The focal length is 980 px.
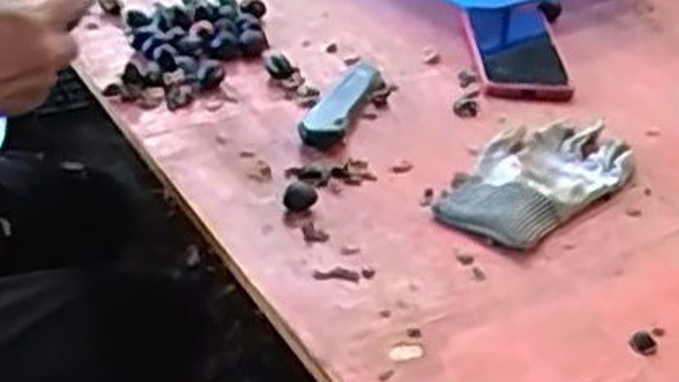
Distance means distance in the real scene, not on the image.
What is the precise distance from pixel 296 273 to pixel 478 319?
0.376ft

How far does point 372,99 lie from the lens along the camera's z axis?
804mm

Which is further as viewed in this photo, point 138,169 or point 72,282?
point 138,169

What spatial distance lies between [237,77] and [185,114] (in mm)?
67

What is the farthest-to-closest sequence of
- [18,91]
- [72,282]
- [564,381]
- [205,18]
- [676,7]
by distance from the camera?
[676,7] > [205,18] > [72,282] > [18,91] > [564,381]

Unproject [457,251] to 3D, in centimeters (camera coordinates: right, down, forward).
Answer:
(7.6, 3.9, 63.5)

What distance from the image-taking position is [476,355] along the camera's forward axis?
21.92 inches

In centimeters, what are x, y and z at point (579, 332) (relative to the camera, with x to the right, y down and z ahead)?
(14.1, 8.3, 57.6)

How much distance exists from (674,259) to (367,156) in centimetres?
22.8

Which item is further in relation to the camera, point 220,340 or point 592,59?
point 220,340

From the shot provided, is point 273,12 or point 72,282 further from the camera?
point 273,12

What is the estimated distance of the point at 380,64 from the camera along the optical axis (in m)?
0.860

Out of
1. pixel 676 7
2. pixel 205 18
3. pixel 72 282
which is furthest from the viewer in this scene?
pixel 676 7

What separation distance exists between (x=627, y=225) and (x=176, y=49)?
398mm

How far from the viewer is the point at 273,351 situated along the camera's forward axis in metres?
1.071

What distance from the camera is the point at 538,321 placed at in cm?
58.7

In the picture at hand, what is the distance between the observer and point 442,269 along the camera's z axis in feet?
2.032

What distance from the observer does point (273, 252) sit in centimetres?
62.2

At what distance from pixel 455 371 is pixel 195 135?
308 mm

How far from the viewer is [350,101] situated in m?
0.787

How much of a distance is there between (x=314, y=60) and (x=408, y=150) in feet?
0.535

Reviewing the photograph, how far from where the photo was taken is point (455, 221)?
65.8 cm

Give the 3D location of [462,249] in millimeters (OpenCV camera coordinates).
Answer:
(80, 38, 637)
